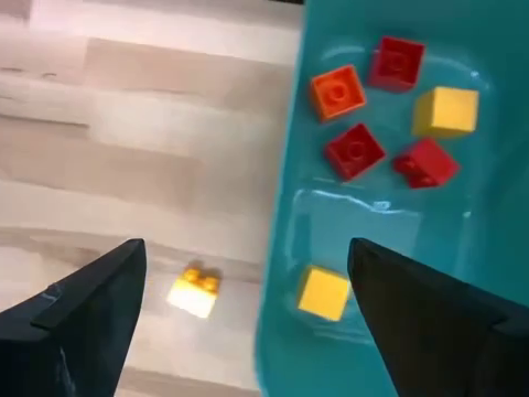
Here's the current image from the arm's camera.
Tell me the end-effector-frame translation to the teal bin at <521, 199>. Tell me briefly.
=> You'd move 0.197 m right, 0.033 m down and 0.135 m forward.
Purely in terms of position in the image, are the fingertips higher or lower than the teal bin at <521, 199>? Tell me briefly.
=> The fingertips are lower in the image.
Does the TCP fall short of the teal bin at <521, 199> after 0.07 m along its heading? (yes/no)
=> Yes
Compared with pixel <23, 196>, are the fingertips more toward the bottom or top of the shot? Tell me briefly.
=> The fingertips are closer to the bottom edge than pixel <23, 196>.
